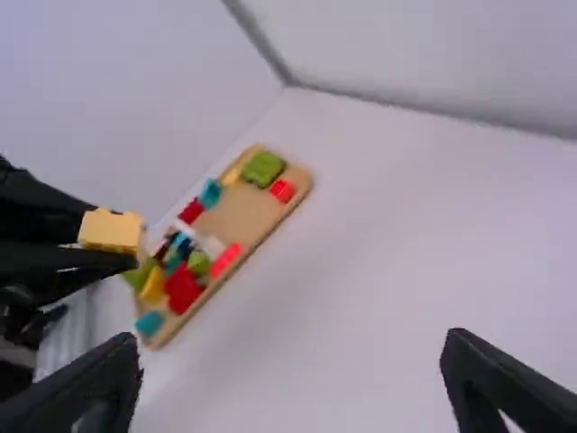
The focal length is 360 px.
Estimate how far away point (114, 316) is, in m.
0.688
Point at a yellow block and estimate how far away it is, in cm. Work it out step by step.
Pixel: (153, 290)
Endpoints: (147, 302), (163, 272)
Size in the image = sqrt((163 - 147)**2 + (302 - 272)**2) = 34 px
Real size ~ 5.7 cm
Depth = focal length * real size / size in the image = 360 * 5.7 / 34 = 60.4 cm
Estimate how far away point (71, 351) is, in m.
0.628
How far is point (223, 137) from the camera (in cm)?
85.5
